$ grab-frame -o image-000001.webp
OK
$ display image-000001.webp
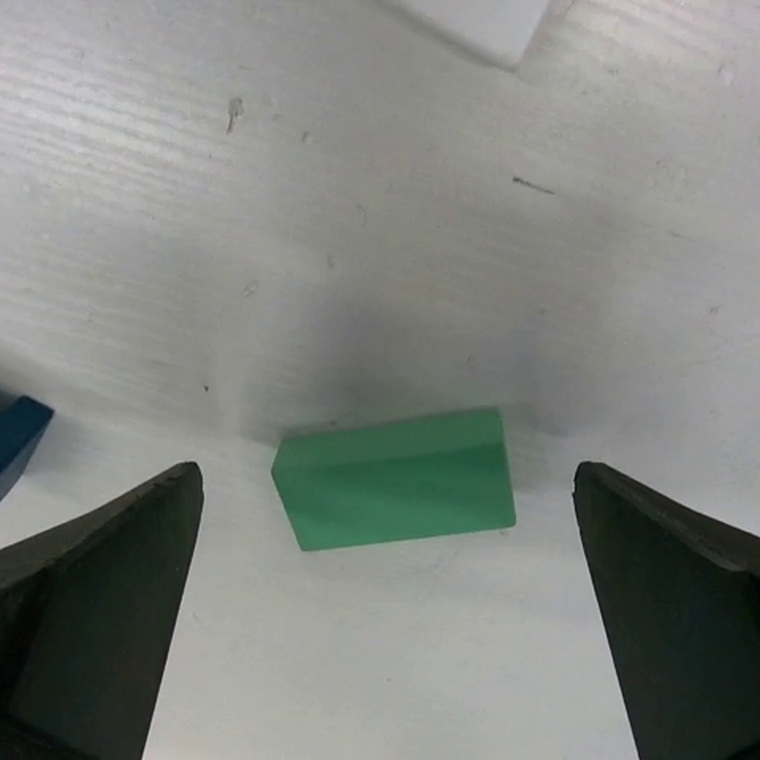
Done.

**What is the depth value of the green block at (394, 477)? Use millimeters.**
approx. 153 millimetres

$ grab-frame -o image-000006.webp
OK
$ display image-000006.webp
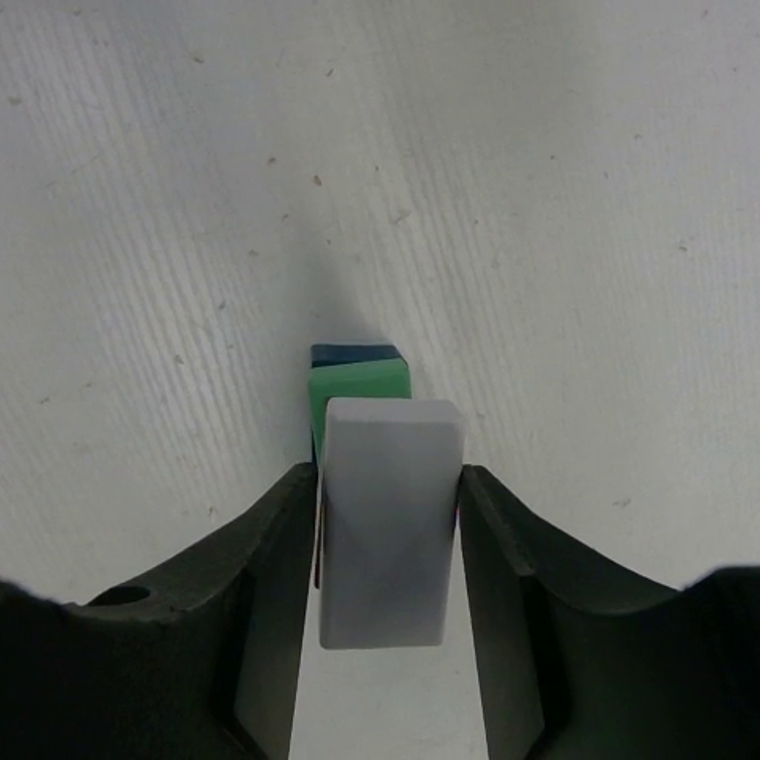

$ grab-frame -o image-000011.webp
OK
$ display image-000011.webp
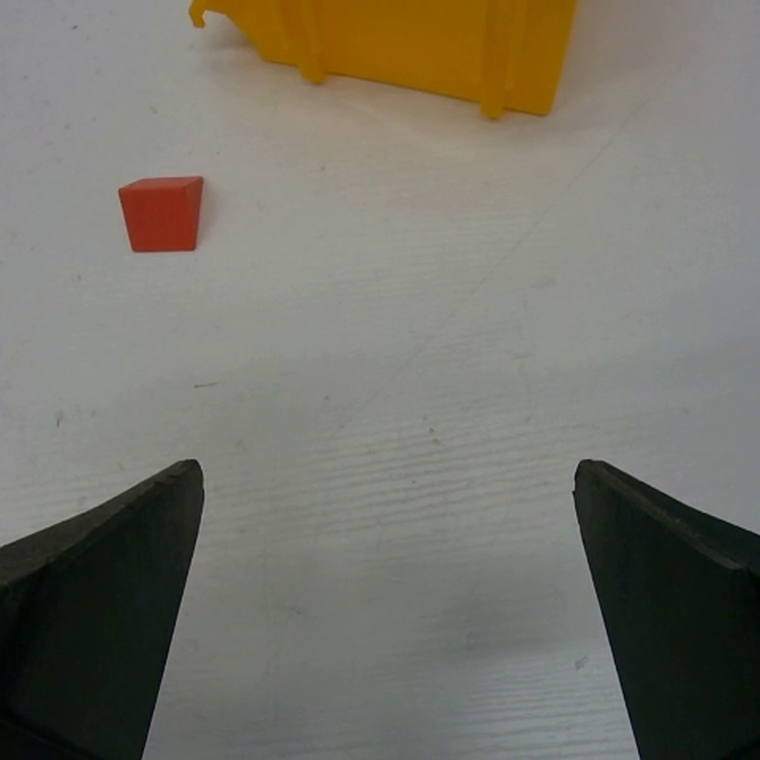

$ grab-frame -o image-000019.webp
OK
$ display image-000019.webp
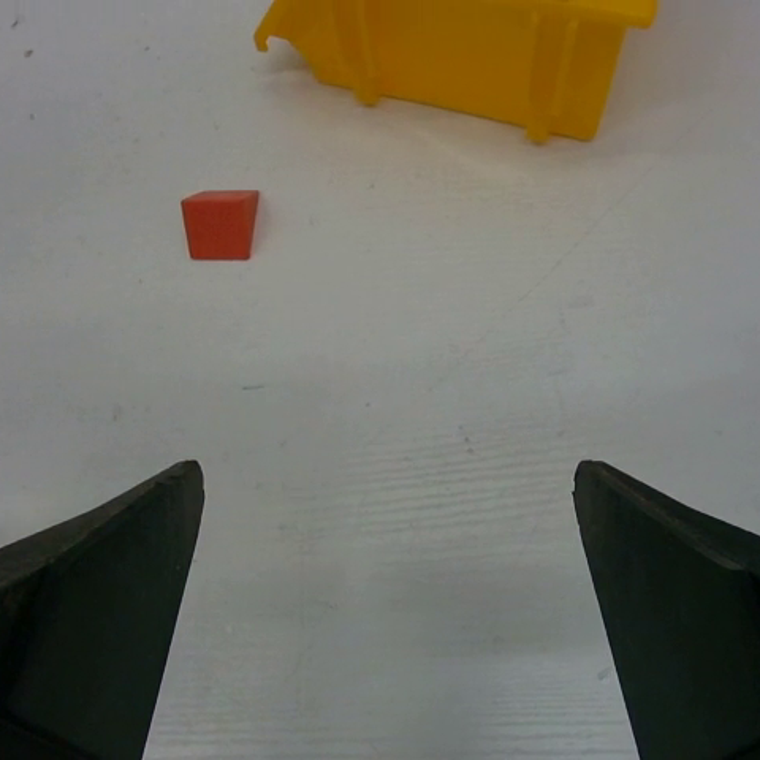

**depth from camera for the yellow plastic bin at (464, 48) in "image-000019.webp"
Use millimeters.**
approx. 272 millimetres

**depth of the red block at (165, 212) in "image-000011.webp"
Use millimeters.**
approx. 272 millimetres

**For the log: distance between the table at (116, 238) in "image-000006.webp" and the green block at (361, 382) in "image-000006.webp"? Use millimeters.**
approx. 96 millimetres

